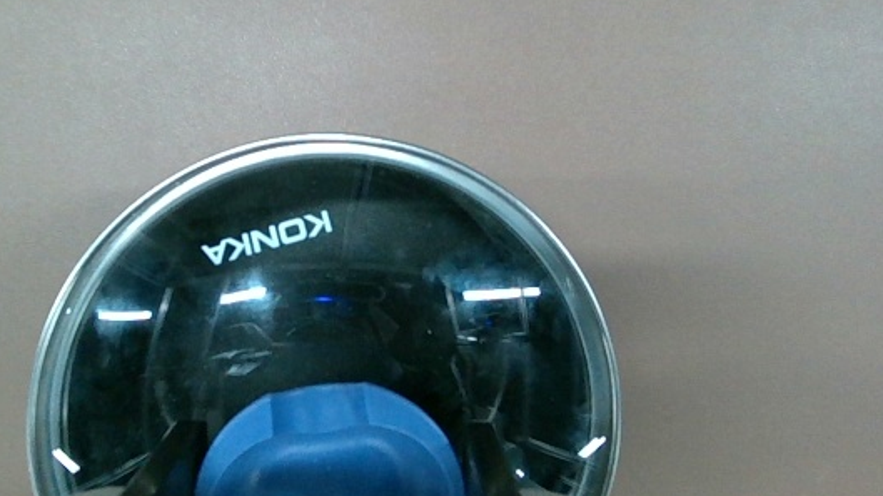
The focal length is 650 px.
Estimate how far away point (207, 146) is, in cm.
26.8
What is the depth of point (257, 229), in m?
0.178
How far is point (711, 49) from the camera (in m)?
0.274
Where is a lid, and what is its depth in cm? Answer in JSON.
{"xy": [333, 264], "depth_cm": 17.9}
